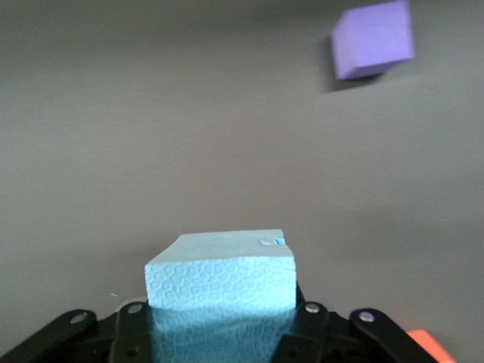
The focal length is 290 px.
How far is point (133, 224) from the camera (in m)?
0.396
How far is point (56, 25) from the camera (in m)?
0.370
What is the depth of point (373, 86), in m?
0.369
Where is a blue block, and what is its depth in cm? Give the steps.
Position in the image: (220, 277)
Endpoints: (144, 271), (296, 271)
Apparent span = 296 − 144 = 152 px
True span ≈ 6.0 cm
Depth = focal length × true span ÷ apparent span = 290 × 6.0 ÷ 152 = 11.4 cm
